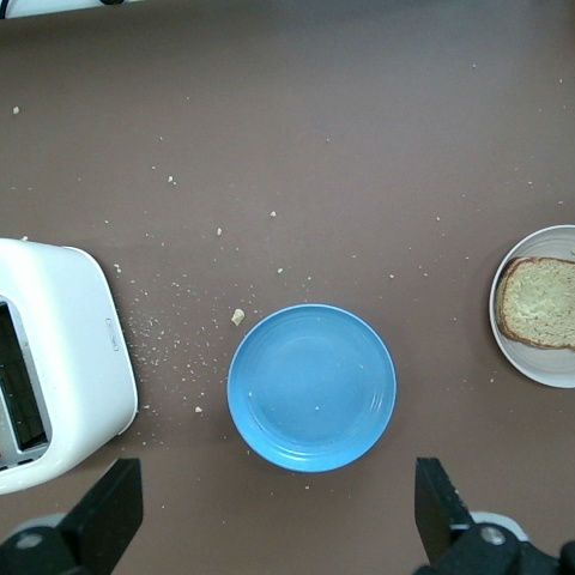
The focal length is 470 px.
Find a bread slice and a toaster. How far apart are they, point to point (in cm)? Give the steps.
Bread slice: at (554, 300), depth ≈ 55.7 cm
Toaster: at (30, 304), depth ≈ 39.5 cm
Offset in the image plane ≈ 53.4 cm
Depth offset = 55.7 − 39.5 = 16.2 cm
Distance = √(offset in the image plane² + depth offset²) = √(53.4² + 16.2²) = 55.8 cm
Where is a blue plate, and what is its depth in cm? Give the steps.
Location: (312, 377)
Opposite edges: (228, 388), (395, 388)
Size in pixels = 395 − 228 = 167 px
Actual size ≈ 19.8 cm
Depth = focal length × actual size / size in pixels = 470 × 19.8 / 167 = 55.7 cm
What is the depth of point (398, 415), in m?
0.57
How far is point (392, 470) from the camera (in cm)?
57.2
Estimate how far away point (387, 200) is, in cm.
57.2
